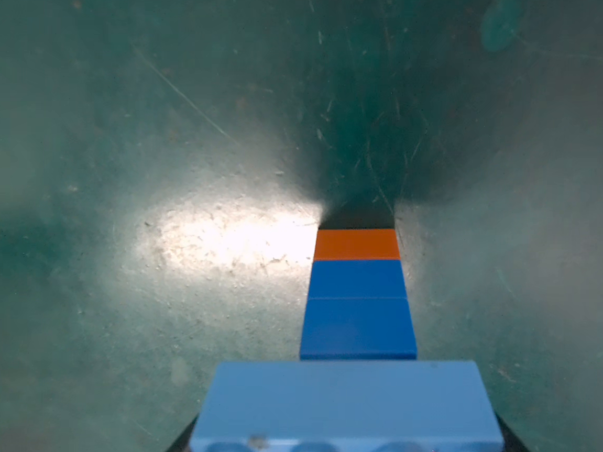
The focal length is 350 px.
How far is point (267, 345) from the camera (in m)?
0.176
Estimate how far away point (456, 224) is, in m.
0.144
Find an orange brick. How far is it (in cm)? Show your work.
Position in the image: (337, 242)
Edges: (316, 245), (397, 244)
Span in pixels = √((397 − 316)² + (245 − 244)²) = 81 px
Physical span ≈ 3.1 cm
Distance = focal length × physical span / span in pixels = 350 × 3.1 / 81 = 13.4 cm
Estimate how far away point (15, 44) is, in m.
0.121
